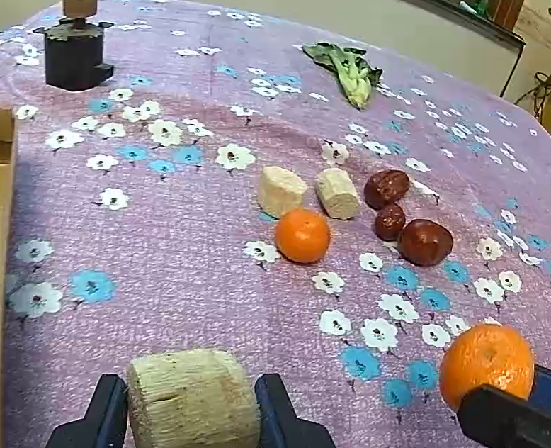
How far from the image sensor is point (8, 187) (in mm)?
182

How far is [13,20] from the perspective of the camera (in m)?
1.18

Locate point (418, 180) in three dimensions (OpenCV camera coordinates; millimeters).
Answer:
(132, -42, 387)

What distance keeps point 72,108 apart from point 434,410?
34.2cm

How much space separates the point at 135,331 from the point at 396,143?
0.34m

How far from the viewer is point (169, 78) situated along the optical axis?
0.42 meters

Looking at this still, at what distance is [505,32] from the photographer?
4.136 feet

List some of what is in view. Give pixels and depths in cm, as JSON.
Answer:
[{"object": "cork lid", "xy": [79, 5], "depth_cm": 33.1}, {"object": "pale sugarcane chunk", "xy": [193, 412], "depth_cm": 9.7}, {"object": "held tangerine", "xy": [487, 369], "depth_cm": 13.1}]

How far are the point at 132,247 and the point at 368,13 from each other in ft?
4.29

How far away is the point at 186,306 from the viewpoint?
217mm

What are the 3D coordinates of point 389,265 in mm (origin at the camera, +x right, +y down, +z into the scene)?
(78, 26, 287)

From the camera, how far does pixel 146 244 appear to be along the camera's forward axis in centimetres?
24.1

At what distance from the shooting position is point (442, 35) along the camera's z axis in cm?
130.8

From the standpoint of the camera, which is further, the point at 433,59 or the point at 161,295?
the point at 433,59

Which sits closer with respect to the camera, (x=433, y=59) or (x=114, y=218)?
(x=114, y=218)

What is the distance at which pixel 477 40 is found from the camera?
1310 mm

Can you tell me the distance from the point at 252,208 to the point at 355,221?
0.252 ft

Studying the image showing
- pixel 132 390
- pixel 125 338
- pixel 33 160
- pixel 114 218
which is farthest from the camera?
pixel 33 160
